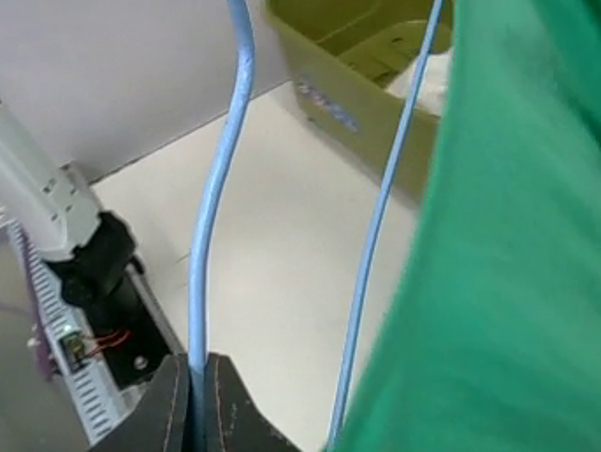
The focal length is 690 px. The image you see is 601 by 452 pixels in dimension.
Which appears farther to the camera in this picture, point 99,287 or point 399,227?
point 399,227

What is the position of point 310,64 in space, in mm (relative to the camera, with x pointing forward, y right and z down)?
(811, 8, -183)

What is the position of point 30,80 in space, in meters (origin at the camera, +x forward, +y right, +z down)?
(0.871, -0.351, -0.191)

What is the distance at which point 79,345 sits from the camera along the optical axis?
2.472 feet

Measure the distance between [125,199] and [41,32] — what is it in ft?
0.774

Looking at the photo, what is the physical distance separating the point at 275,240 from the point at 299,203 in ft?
0.206

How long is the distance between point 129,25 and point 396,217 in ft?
1.415

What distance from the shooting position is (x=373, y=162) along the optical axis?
32.83 inches

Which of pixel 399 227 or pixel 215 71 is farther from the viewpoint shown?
pixel 215 71

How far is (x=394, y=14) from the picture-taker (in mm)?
1010

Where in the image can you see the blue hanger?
(213, 206)

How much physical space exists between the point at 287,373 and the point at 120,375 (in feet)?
0.591

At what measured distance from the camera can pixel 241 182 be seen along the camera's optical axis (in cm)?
89.4

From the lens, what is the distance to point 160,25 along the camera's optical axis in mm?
934

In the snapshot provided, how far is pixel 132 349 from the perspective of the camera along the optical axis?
0.728 m

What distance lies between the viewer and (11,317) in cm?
80.1

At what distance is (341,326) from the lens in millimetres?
720
